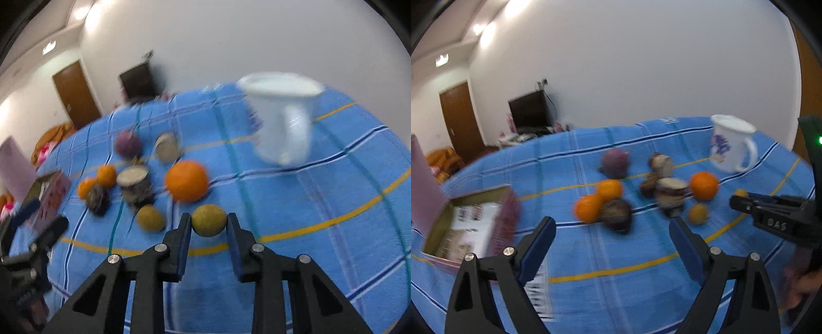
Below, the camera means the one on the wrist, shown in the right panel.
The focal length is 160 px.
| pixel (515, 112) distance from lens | 169.8 cm |
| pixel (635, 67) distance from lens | 99.5 cm |
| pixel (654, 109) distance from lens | 114.0 cm |
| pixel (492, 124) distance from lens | 246.7 cm |
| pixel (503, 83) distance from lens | 169.9 cm |
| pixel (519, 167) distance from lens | 28.6 cm |
